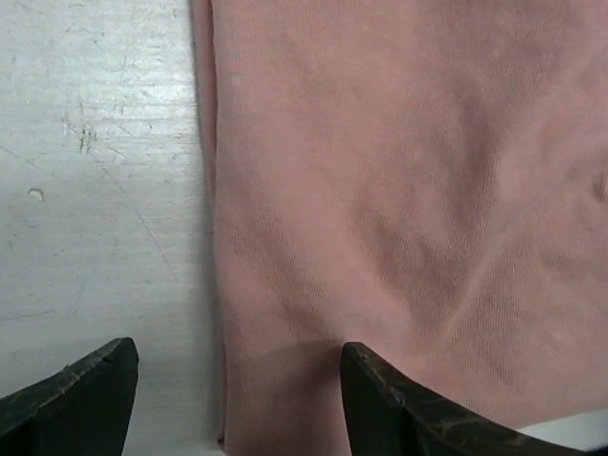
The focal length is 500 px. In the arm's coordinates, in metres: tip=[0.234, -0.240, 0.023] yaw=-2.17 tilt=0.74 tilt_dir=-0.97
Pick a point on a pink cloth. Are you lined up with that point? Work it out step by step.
Pink cloth: pixel (438, 158)
Going straight down, the gripper lands at: (235, 351)
Offset right in the picture ≈ 0.065 m
Offset up in the picture ≈ 0.056 m
Picture right, in the arm's axes = (cos(yaw), sin(yaw)) = (cos(-2.17), sin(-2.17)) = (-0.564, -0.826)
Picture up, in the arm's axes = (-sin(yaw), cos(yaw)) = (0.826, -0.564)
Move = offset right × picture right + offset up × picture up = 0.065 × (-0.564, -0.826) + 0.056 × (0.826, -0.564) = (0.010, -0.085) m
New position = tip + move = (0.234, -0.240) + (0.010, -0.085) = (0.244, -0.325) m
Distance to move = √(0.010² + (-0.085)²) = 0.086 m
Lined up (within 0.02 m)? 0.086 ≥ 0.02, so no
